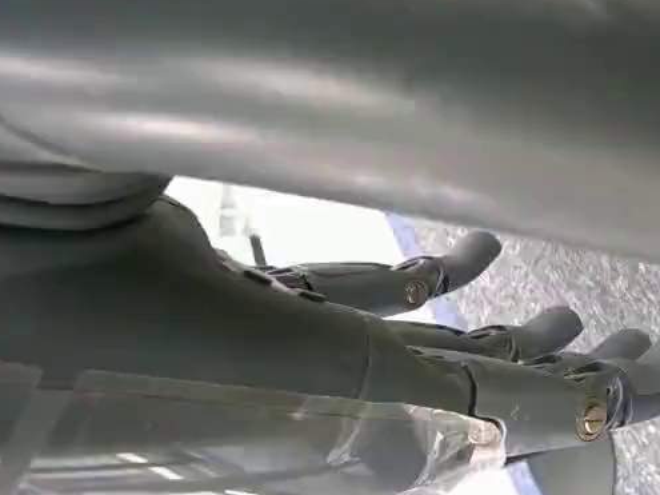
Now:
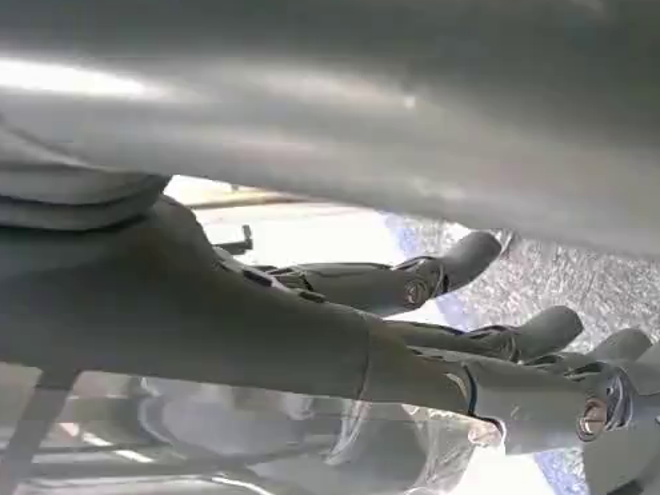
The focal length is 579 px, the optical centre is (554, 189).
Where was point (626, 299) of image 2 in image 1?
[573, 270]
